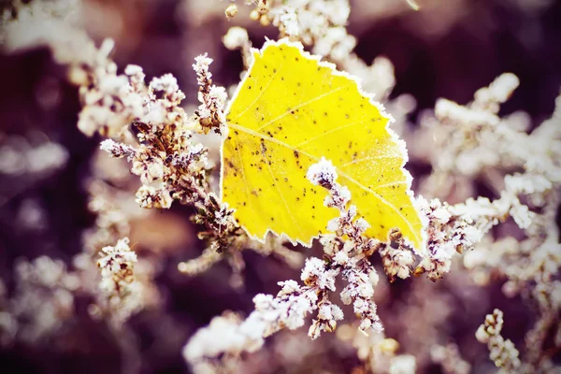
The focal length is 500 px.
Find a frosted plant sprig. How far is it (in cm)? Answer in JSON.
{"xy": [310, 289], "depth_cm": 8.4}
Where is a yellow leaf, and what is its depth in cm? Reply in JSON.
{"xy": [299, 137], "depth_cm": 9.0}
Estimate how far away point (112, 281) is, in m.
0.091
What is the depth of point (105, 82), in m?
0.078
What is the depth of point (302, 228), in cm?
9.5
